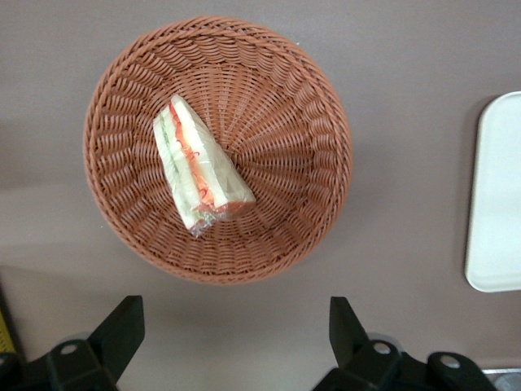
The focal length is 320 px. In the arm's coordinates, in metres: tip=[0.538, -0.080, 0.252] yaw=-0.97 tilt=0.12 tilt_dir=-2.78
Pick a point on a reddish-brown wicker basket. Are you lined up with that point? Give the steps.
Reddish-brown wicker basket: at (302, 123)
Going straight down, the gripper lands at: (257, 189)
Error right in the image ~ 0.054 m
Error up in the image ~ 0.078 m
Image right, in the arm's axes = (cos(yaw), sin(yaw)) = (cos(-0.97), sin(-0.97)) = (0.565, -0.825)
Image up, in the arm's axes = (-sin(yaw), cos(yaw)) = (0.825, 0.565)
Move = error right * image right + error up * image up = 0.054 * (0.565, -0.825) + 0.078 * (0.825, 0.565) = (0.095, 0.000) m
Target = tip + move = (0.538, -0.080) + (0.095, 0.000) = (0.633, -0.080) m
Length of the move = sqrt(0.095**2 + 0.000**2) = 0.095 m
Lined up (within 0.02 m)? 0.095 >= 0.02, so no
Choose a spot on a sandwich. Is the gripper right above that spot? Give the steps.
Sandwich: at (199, 166)
Going straight down, the gripper lands at: (257, 189)
Error right in the image ~ -0.051 m
Error up in the image ~ 0.044 m
Image right, in the arm's axes = (cos(yaw), sin(yaw)) = (cos(-0.97), sin(-0.97)) = (0.565, -0.825)
Image up, in the arm's axes = (-sin(yaw), cos(yaw)) = (0.825, 0.565)
Move = error right * image right + error up * image up = -0.051 * (0.565, -0.825) + 0.044 * (0.825, 0.565) = (0.007, 0.067) m
Target = tip + move = (0.538, -0.080) + (0.007, 0.067) = (0.545, -0.013) m
Length of the move = sqrt(0.007**2 + 0.067**2) = 0.067 m
Lined up (within 0.02 m)? 0.067 >= 0.02, so no
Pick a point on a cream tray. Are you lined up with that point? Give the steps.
Cream tray: at (497, 203)
Going straight down, the gripper lands at: (257, 189)
Error right in the image ~ 0.310 m
Error up in the image ~ -0.023 m
Image right, in the arm's axes = (cos(yaw), sin(yaw)) = (cos(-0.97), sin(-0.97)) = (0.565, -0.825)
Image up, in the arm's axes = (-sin(yaw), cos(yaw)) = (0.825, 0.565)
Move = error right * image right + error up * image up = 0.310 * (0.565, -0.825) + (-0.023) * (0.825, 0.565) = (0.156, -0.269) m
Target = tip + move = (0.538, -0.080) + (0.156, -0.269) = (0.694, -0.349) m
Length of the move = sqrt(0.156**2 + (-0.269)**2) = 0.311 m
Lined up (within 0.02 m)? 0.311 >= 0.02, so no
